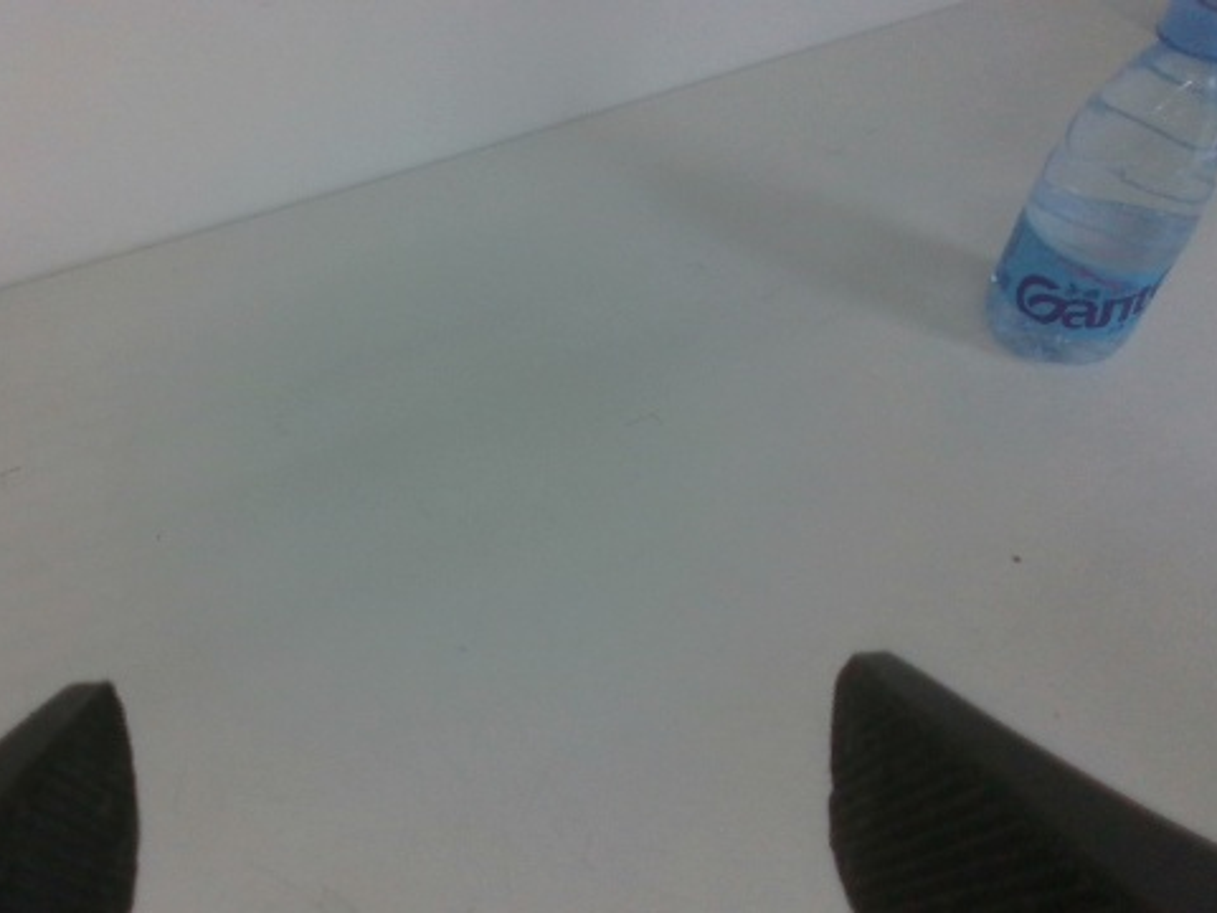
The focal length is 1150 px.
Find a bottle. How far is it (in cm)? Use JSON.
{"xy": [1101, 216], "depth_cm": 46.4}
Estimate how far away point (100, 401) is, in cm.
52.1
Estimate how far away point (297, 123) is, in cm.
58.6
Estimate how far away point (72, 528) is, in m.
0.47
